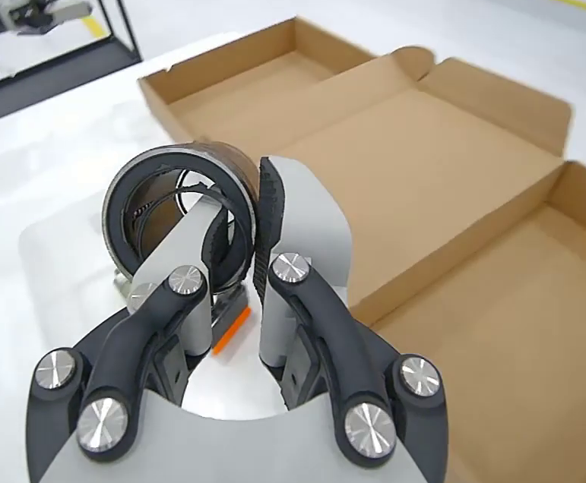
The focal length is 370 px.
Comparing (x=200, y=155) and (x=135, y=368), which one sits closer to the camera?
(x=135, y=368)

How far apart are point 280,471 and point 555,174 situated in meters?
0.459

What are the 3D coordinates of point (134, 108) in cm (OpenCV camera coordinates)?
(-28.4, -21.9, 58.2)

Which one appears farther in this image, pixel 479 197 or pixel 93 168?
pixel 93 168

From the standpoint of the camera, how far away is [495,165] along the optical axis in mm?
405

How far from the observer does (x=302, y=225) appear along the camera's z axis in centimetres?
9.9

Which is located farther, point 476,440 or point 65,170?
point 65,170

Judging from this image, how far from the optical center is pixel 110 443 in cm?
5.6

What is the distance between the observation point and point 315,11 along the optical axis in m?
2.274

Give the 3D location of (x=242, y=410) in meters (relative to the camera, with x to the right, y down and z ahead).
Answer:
(-0.048, 0.148, 0.327)

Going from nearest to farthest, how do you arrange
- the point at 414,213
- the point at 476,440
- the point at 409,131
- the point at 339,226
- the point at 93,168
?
the point at 339,226, the point at 476,440, the point at 414,213, the point at 409,131, the point at 93,168

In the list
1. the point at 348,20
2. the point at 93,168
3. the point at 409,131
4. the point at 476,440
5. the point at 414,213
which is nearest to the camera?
the point at 476,440

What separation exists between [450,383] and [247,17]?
2.544 metres

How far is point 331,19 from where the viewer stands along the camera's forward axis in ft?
7.214

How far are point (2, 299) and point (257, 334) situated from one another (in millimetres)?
300

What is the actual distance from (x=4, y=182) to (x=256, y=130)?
1.311 ft

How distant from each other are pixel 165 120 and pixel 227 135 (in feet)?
0.433

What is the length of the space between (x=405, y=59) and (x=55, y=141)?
57.1 cm

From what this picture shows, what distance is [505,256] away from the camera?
40.9 cm

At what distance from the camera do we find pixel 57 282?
40.1 centimetres

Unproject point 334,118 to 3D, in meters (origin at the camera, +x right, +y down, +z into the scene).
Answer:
(0.047, -0.153, 0.471)

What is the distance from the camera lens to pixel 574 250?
0.411 meters

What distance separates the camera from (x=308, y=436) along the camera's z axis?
0.215 ft
